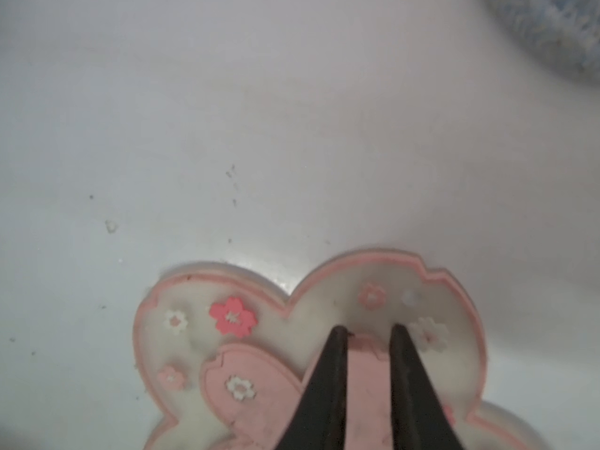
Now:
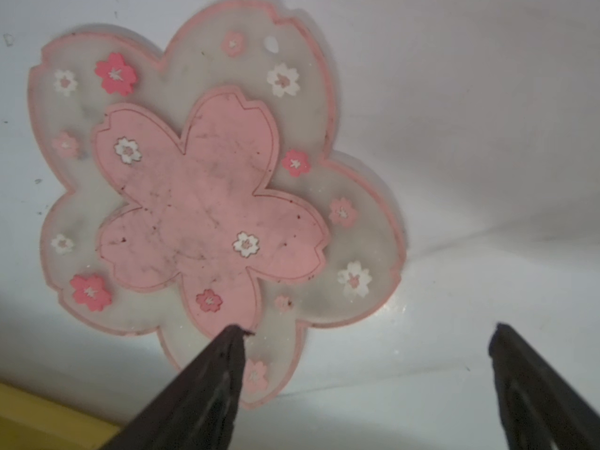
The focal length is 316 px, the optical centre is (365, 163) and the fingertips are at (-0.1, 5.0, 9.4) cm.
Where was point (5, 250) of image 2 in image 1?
out of view
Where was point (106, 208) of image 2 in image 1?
[210, 438]
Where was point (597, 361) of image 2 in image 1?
out of view
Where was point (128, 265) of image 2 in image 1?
out of view
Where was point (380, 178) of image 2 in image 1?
[532, 428]
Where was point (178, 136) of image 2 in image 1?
[299, 379]
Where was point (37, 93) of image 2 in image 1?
[143, 329]
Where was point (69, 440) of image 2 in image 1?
out of view
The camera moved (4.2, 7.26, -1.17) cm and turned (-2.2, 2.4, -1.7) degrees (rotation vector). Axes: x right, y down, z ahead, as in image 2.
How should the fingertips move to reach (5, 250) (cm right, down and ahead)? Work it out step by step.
Same point in image 1: out of view, so can't triangulate
Depth ≈ 14.2 cm
Right of the camera ≈ -16.2 cm
Down from the camera ≈ 3.7 cm
Offset = (right, down, depth) - fingertips = (-16.2, 3.7, 14.2) - (-0.1, 5.0, 9.4) = (-16.1, -1.3, 4.8) cm
Between the fingers? no
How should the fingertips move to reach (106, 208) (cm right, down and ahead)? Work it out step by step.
Same point in image 1: (210, 438)
Lens distortion: small
With the camera's turn undone = (210, 438) rotated by (2.2, -2.4, 1.7) degrees = (191, 418)
Parallax in y = 418 - 208 = 210 px
Pixels from centre = 418 - 163 = 255 px
Depth = (focal length * move down - pixels from centre * move ahead) / parallax = (316 * 7.26 - 255 * (-1.17)) / 210 = (2294.16 - (-298.35)) / 210 = 2592.51 / 210 = 12.3 cm
Right of the camera = (x - centre x) * depth / focal length = (106 - 365) * 12.3 / 316 = -10.1 cm
Down from the camera = (y - centre y) * depth / focal length = (208 - 163) * 12.3 / 316 = 1.8 cm
Offset = (right, down, depth) - fingertips = (-10.1, 1.8, 12.3) - (-0.1, 5.0, 9.4) = (-10.0, -3.2, 2.9) cm
Between the fingers? no
